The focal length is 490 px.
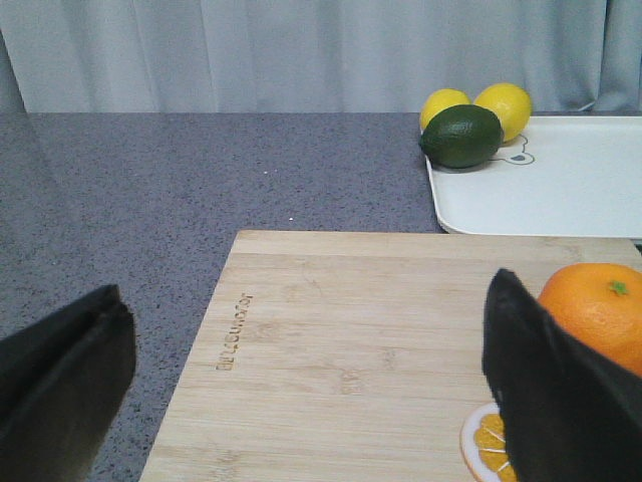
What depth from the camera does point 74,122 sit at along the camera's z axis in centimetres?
72.3

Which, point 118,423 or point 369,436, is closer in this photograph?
point 369,436

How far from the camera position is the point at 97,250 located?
0.45 metres

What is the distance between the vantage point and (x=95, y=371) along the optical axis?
84 mm

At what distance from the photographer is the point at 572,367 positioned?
0.247ft

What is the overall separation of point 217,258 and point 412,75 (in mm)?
402

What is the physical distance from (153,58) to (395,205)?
16.63 inches

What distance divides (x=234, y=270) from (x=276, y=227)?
0.09 m

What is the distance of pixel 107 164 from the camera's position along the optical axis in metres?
0.60

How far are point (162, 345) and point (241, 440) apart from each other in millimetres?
111

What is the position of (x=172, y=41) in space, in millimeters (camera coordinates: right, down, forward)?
(-204, -241, 676)

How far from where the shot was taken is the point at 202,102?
0.72 m

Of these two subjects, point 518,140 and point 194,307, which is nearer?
point 194,307

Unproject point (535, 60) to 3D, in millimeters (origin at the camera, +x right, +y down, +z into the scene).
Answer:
(284, -210, 660)

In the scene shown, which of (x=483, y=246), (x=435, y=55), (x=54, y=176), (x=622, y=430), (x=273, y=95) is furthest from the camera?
(x=273, y=95)

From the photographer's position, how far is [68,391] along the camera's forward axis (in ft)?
0.25

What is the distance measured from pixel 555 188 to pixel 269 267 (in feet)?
1.02

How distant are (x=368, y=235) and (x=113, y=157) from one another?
1.208 ft

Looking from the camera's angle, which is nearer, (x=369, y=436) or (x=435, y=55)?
(x=369, y=436)

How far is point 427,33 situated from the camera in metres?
0.65

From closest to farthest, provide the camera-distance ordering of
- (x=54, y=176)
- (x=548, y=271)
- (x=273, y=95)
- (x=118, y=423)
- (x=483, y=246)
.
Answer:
(x=118, y=423)
(x=548, y=271)
(x=483, y=246)
(x=54, y=176)
(x=273, y=95)

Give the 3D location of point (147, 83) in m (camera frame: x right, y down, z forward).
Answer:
(-0.251, -0.195, 0.715)

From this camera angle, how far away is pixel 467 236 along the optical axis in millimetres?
417
